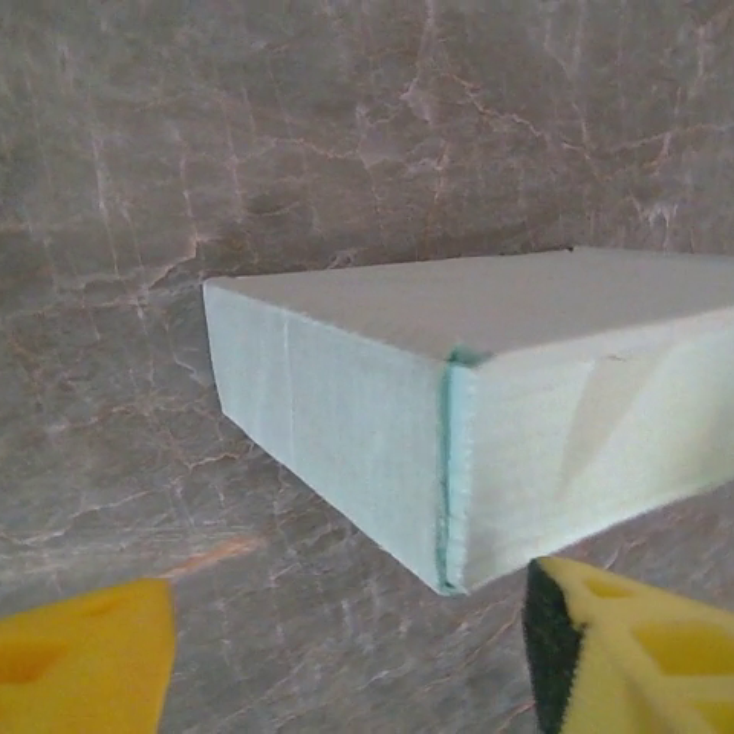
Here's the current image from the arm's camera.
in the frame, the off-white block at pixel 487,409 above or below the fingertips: above
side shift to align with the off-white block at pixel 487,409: right 20mm
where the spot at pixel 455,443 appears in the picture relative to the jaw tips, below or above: above
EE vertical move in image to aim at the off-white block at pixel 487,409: up
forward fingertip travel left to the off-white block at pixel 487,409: 7mm
